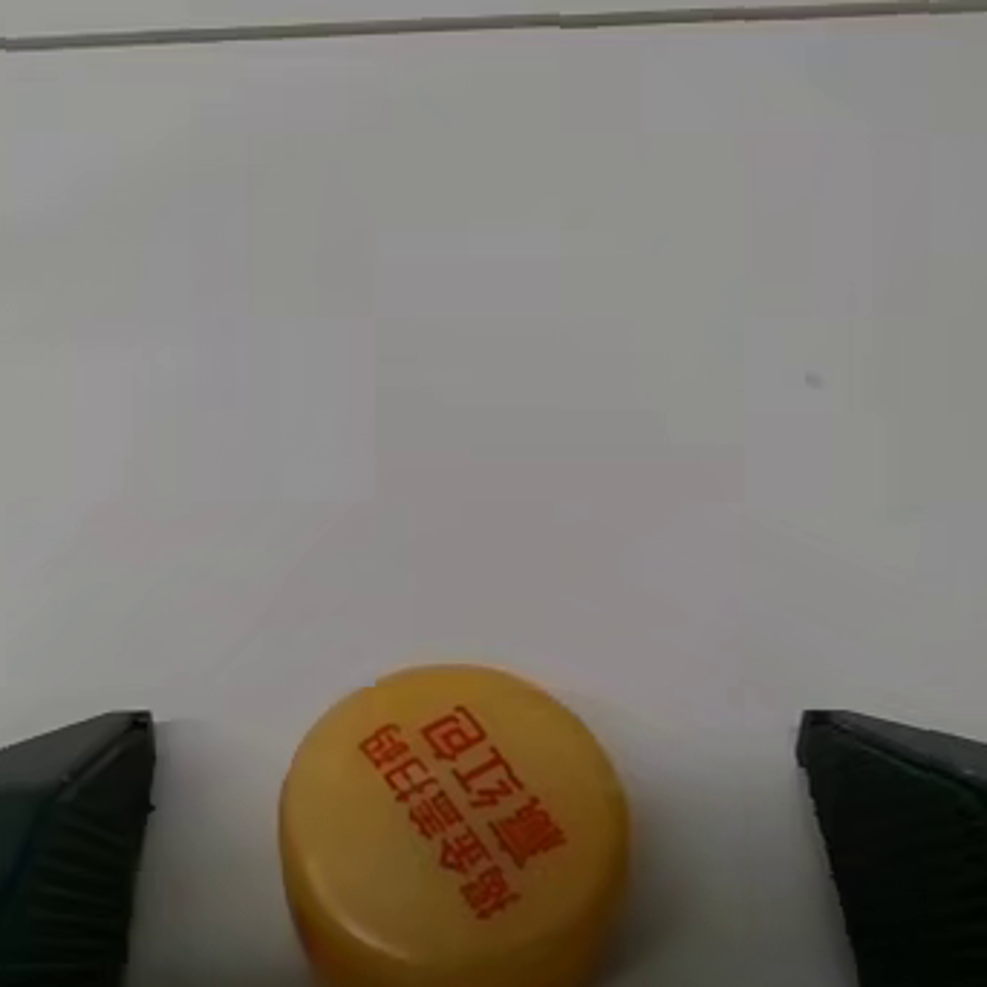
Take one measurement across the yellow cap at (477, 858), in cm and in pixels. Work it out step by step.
Real size: about 2.5 cm
Edges: (284, 858), (627, 858)
Size in pixels = 627 - 284 = 343 px
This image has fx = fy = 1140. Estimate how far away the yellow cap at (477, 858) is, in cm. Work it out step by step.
Depth = focal length * real size / size in pixels = 1140 * 2.5 / 343 = 8.3 cm
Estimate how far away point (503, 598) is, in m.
0.114
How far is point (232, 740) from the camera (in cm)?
10.6
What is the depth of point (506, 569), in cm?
11.6
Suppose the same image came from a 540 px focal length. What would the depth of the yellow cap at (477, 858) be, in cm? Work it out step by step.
Depth = focal length * real size / size in pixels = 540 * 2.5 / 343 = 3.9 cm
